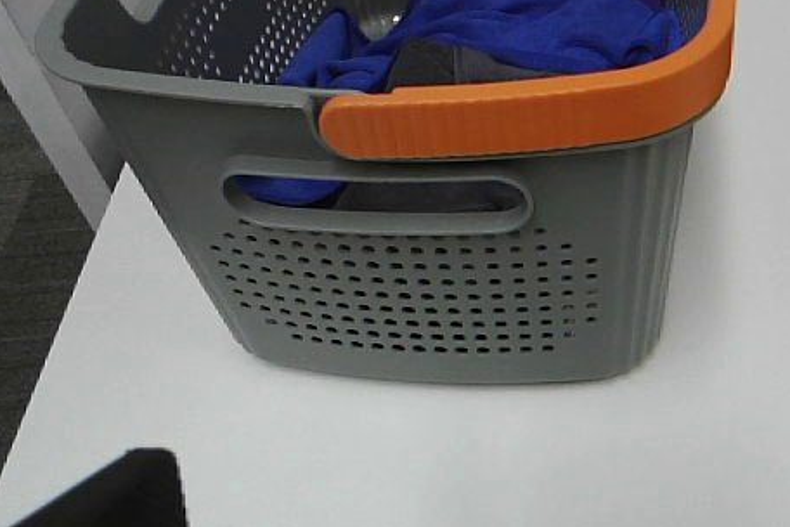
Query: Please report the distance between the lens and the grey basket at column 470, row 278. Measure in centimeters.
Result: Approximately 36.5 cm.
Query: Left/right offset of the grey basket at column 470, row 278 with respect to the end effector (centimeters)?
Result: Left by 1.6 cm.
